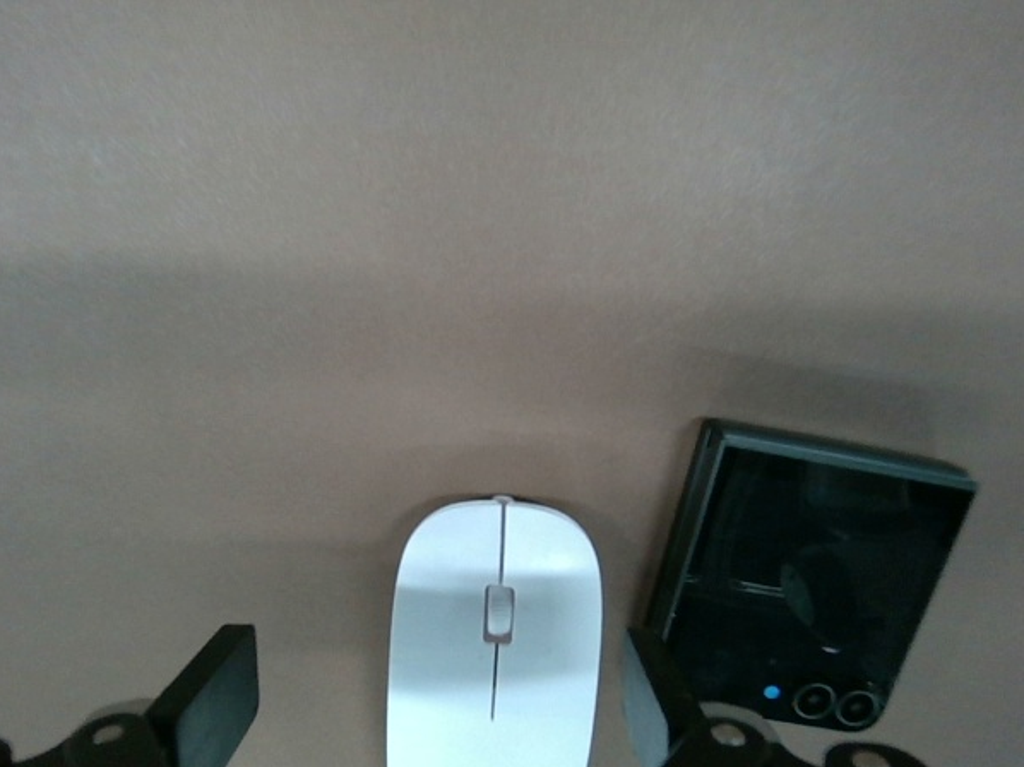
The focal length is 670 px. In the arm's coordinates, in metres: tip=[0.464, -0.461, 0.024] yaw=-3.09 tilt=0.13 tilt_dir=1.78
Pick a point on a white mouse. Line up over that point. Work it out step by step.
White mouse: at (495, 675)
Going straight down, the gripper lands at: (441, 646)
Error right in the picture ≈ 0.015 m
Error up in the picture ≈ -0.008 m
Picture right, in the arm's axes = (cos(yaw), sin(yaw)) = (cos(-3.09), sin(-3.09)) = (-0.999, -0.052)
Picture up, in the arm's axes = (-sin(yaw), cos(yaw)) = (0.052, -0.999)
Move = error right × picture right + error up × picture up = 0.015 × (-0.999, -0.052) + (-0.008) × (0.052, -0.999) = (-0.015, 0.007) m
Goal = tip + move = (0.464, -0.461) + (-0.015, 0.007) = (0.449, -0.454) m
Length of the move = √((-0.015)² + 0.007²) = 0.017 m
Lined up already (within 0.02 m)? 0.017 < 0.02, so yes
